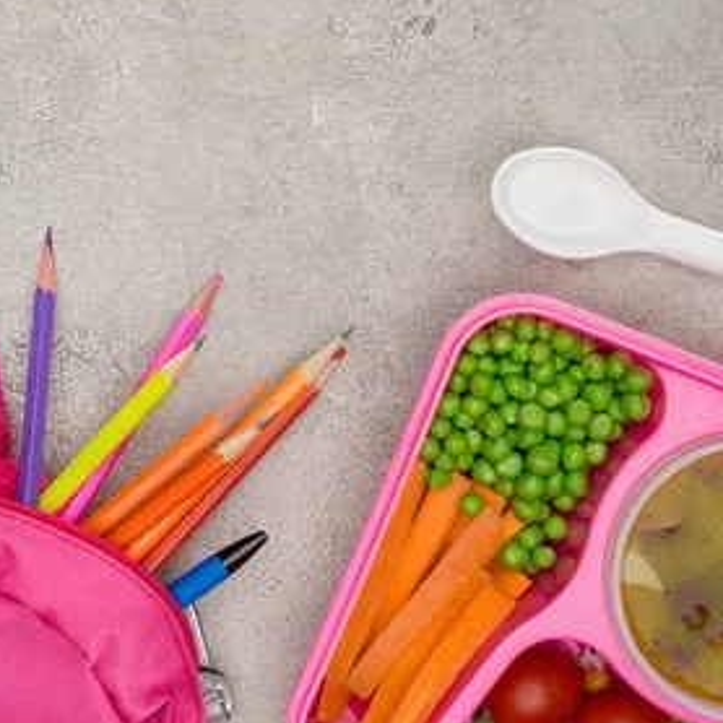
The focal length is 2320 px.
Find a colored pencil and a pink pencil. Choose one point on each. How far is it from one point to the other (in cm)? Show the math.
Colored pencil: at (37, 375), depth ≈ 71.4 cm
Pink pencil: at (159, 360), depth ≈ 71.8 cm
Difference across the image ≈ 3.8 cm
Depth difference = 71.8 − 71.4 = 0.4 cm
Straight-line distance = √(difference across the image² + depth difference²) = √(3.8² + 0.4²) = 3.8 cm
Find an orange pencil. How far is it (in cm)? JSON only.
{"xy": [235, 474], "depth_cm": 71.1}
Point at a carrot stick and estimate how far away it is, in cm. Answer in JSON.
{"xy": [370, 599], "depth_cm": 69.7}
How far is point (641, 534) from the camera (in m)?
0.682
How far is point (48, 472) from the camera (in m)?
0.730
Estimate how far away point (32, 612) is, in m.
0.685
